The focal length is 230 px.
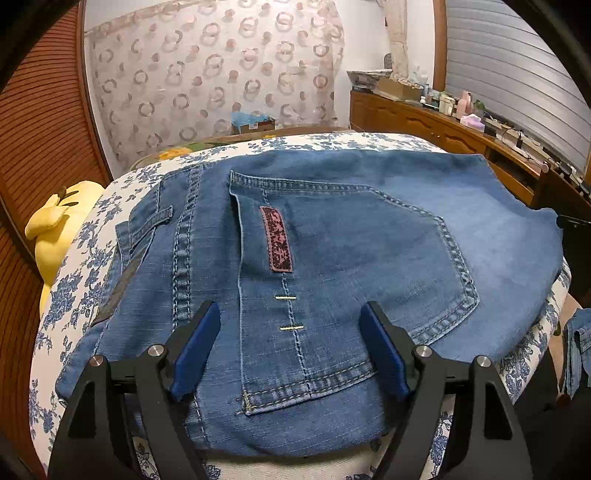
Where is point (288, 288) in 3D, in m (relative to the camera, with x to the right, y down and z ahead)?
(-0.001, 0.021, 0.119)

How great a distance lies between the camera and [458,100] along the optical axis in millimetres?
1099

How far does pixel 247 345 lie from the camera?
97mm

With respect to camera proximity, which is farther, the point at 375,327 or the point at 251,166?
the point at 251,166

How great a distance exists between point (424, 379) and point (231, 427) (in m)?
0.074

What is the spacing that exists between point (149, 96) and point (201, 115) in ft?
1.727

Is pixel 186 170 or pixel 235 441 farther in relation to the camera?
pixel 186 170

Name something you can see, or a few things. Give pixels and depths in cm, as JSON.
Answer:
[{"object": "folded jeans", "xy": [332, 258], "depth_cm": 13.3}]

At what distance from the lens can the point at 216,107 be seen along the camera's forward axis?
5.323 feet

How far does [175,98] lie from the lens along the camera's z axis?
1.433m

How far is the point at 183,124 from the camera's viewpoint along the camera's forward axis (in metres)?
1.616

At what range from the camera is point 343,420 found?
0.073 metres

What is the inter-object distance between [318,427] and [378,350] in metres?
0.041

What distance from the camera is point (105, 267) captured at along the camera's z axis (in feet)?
0.538

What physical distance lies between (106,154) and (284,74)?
70.53 inches

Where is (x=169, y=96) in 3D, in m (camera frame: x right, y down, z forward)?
(-1.009, -1.267, 1.403)

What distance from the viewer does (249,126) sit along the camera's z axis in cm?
164.0

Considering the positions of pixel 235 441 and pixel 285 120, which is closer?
pixel 235 441
